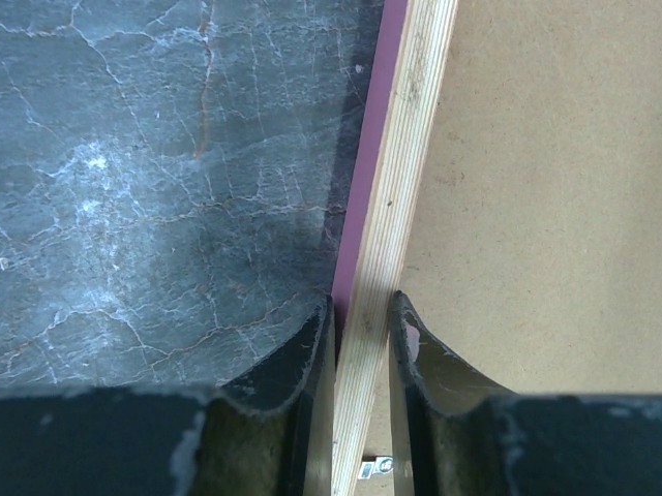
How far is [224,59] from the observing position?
130 millimetres

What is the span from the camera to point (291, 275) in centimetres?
15.0

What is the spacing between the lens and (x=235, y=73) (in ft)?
0.43

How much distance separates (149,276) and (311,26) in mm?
89

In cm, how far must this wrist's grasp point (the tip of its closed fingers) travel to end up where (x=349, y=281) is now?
1.8

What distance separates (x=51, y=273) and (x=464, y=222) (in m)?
0.13

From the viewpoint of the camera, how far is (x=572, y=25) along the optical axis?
15.3 cm

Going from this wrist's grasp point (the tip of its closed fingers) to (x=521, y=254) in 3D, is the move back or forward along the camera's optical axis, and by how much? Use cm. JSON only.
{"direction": "forward", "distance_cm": 2.7}

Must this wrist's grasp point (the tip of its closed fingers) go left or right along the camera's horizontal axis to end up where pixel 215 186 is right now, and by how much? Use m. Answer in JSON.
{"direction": "left", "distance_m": 0.045}

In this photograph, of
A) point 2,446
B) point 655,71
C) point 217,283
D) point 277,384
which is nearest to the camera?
point 2,446

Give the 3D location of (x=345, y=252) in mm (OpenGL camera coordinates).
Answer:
(5, -1, -138)

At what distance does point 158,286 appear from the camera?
14.1 cm

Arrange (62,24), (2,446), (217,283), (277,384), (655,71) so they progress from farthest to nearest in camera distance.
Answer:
(655,71), (217,283), (62,24), (277,384), (2,446)

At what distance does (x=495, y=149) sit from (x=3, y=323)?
0.541 feet

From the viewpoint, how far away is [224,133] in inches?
5.30

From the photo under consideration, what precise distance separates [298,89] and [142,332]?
0.09 meters

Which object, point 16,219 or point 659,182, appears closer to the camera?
point 16,219

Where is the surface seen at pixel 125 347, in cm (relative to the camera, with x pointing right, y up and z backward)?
(-6.3, -3.1, -14.3)

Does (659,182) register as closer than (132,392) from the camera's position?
No

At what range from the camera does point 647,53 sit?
167 millimetres

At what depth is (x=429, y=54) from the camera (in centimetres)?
12.4

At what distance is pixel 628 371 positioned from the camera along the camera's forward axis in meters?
0.21

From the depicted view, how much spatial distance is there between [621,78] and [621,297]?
0.324 ft

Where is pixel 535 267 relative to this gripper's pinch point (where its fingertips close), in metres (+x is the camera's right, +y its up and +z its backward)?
(0.074, 0.011, -0.031)

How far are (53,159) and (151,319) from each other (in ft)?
0.17

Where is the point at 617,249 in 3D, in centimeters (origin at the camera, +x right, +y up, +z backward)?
(12.9, -0.1, -19.1)

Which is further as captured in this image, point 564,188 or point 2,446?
point 564,188
